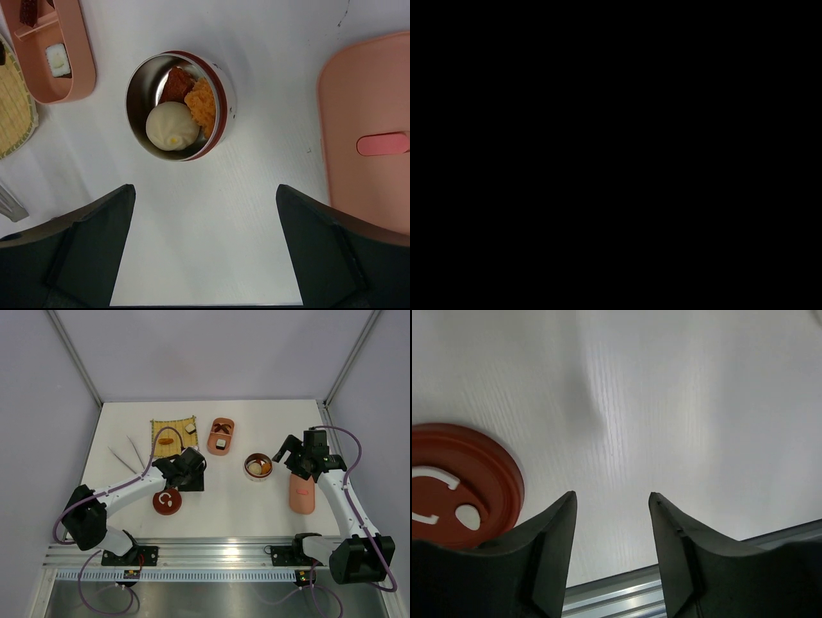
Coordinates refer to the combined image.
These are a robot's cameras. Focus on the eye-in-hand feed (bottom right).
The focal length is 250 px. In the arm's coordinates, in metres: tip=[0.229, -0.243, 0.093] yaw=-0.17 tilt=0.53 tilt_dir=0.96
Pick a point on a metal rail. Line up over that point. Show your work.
Metal rail: at (623, 592)
Where the gripper would land: (593, 455)
Offset right in the image ~ 0.032 m
Offset up in the image ~ -0.179 m
Image right, in the arm's axes = (cos(yaw), sin(yaw)) = (cos(-0.17), sin(-0.17)) = (0.986, -0.169)
Image up, in the arm's axes = (-sin(yaw), cos(yaw)) = (0.169, 0.986)
Move = offset right * image right + offset up * image up = 0.032 * (0.986, -0.169) + (-0.179) * (0.169, 0.986) = (0.001, -0.182) m
Target = tip + move = (0.229, -0.243) + (0.001, -0.182) = (0.230, -0.425) m
Length of the move = sqrt(0.001**2 + (-0.182)**2) = 0.182 m
Lined up to begin with (within 0.02 m)? 0.182 >= 0.02, so no
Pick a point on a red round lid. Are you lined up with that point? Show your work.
Red round lid: at (457, 483)
Where the gripper would land: (593, 455)
Offset right in the image ~ -0.106 m
Offset up in the image ~ -0.010 m
Image right, in the arm's axes = (cos(yaw), sin(yaw)) = (cos(-0.17), sin(-0.17)) = (0.986, -0.169)
Image up, in the arm's axes = (-sin(yaw), cos(yaw)) = (0.169, 0.986)
Move = offset right * image right + offset up * image up = -0.106 * (0.986, -0.169) + (-0.010) * (0.169, 0.986) = (-0.106, 0.008) m
Target = tip + move = (0.229, -0.243) + (-0.106, 0.008) = (0.123, -0.235) m
Length of the move = sqrt((-0.106)**2 + 0.008**2) = 0.106 m
Lined up (within 0.02 m)? 0.106 >= 0.02, so no
